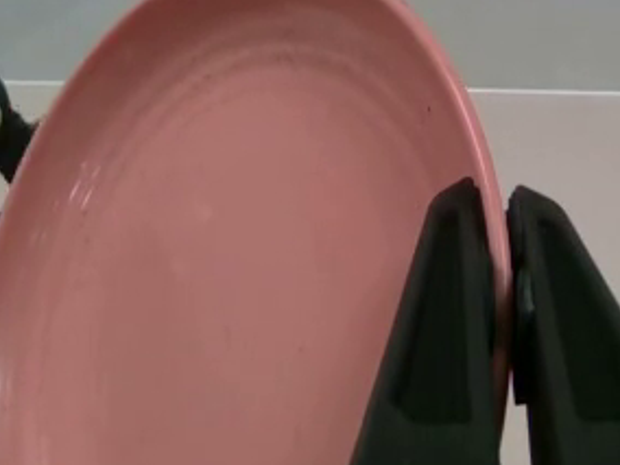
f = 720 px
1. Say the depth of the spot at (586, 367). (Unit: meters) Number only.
0.081
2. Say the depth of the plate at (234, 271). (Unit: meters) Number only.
0.172
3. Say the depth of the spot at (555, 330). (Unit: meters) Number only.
0.086
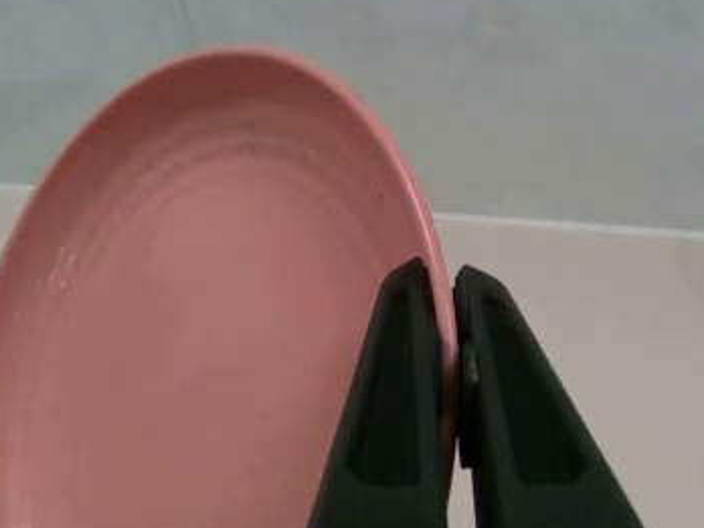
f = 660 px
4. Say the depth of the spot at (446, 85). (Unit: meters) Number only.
0.722
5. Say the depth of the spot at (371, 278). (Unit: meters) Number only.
0.138
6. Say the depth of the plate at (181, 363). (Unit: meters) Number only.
0.171
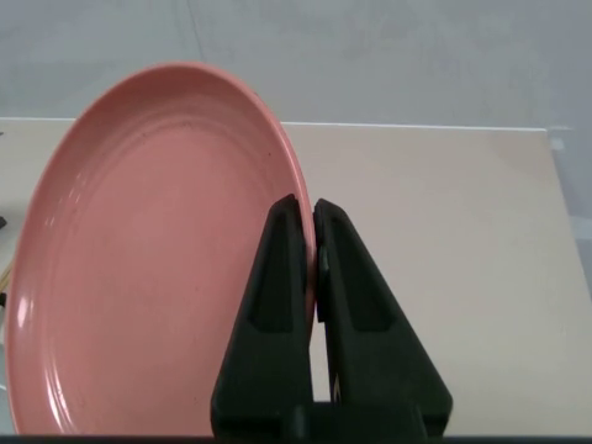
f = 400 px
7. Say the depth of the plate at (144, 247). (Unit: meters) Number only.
0.165
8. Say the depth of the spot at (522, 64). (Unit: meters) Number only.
0.644
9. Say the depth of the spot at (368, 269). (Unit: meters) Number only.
0.094
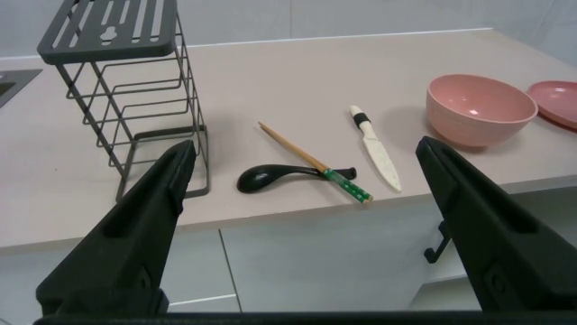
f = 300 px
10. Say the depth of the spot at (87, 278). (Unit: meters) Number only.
0.067
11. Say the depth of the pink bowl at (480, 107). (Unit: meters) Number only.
0.499
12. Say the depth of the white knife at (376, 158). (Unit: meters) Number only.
0.436
